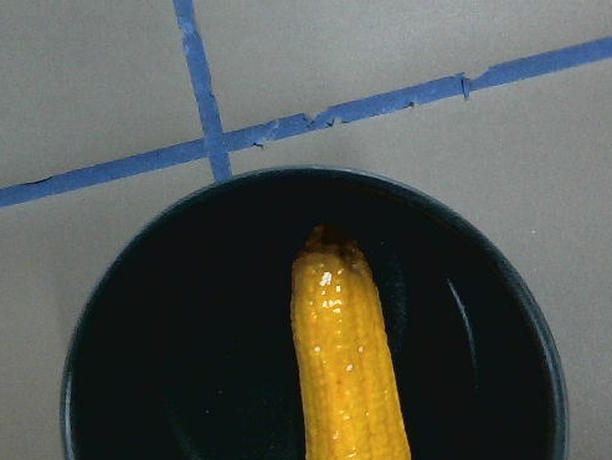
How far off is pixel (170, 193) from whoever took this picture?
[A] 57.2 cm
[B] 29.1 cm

B

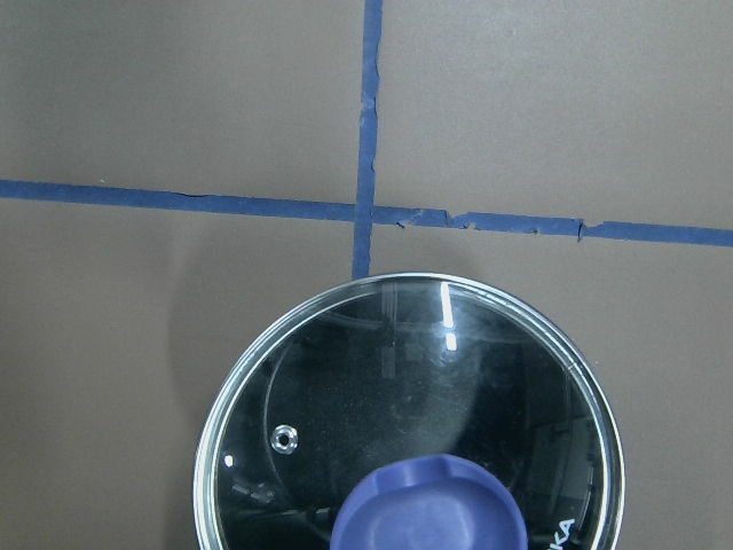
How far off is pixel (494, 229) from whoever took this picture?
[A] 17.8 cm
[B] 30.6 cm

B

